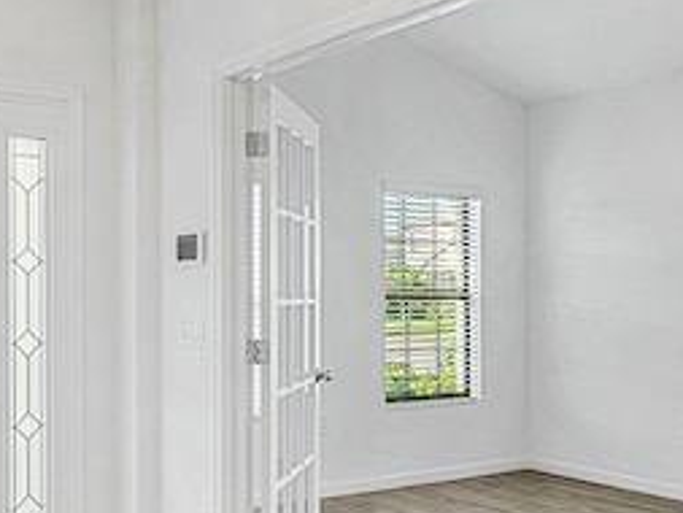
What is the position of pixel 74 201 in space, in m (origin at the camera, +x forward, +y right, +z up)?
(3.75, -1.07, 0.22)

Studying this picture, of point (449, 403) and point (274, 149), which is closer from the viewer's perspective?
point (274, 149)

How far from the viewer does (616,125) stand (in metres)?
6.74

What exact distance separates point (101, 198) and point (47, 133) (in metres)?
0.33

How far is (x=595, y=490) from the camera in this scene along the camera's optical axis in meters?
6.53

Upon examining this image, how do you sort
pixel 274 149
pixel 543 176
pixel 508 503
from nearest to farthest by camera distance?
pixel 274 149 < pixel 508 503 < pixel 543 176

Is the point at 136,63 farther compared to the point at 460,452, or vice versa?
the point at 460,452

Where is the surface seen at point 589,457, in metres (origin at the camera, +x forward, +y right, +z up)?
(6.81, 1.67, -1.38)

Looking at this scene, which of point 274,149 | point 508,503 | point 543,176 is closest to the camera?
point 274,149

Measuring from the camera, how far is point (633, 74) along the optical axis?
6520 millimetres

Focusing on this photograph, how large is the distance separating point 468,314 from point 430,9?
455 cm

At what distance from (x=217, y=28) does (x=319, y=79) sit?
279 centimetres

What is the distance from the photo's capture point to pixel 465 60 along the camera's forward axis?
6.78 metres

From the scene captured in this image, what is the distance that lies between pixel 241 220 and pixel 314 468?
1327 mm

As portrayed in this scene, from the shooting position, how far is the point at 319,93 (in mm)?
6240

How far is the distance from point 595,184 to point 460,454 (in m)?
2.07

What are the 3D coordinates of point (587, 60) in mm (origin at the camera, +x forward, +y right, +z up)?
(6465, 1541, 1245)

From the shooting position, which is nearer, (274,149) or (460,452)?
(274,149)

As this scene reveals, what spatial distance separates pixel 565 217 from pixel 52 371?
440 centimetres

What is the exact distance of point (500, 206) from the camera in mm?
7189

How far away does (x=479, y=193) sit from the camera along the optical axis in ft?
23.1

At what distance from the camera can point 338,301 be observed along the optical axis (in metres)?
6.31

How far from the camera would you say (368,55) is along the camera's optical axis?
21.2 ft
